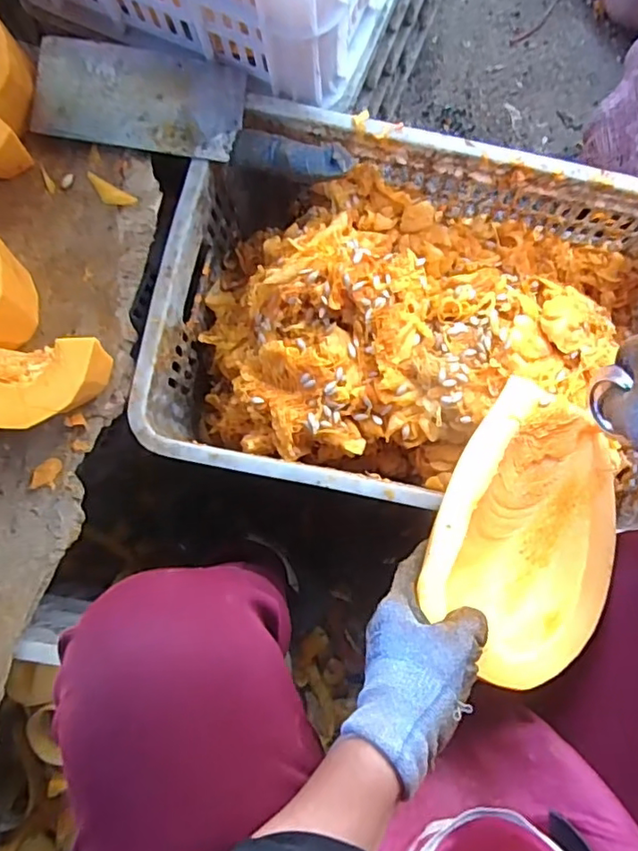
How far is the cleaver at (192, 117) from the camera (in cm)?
53.3
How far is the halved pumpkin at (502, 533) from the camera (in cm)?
47.2
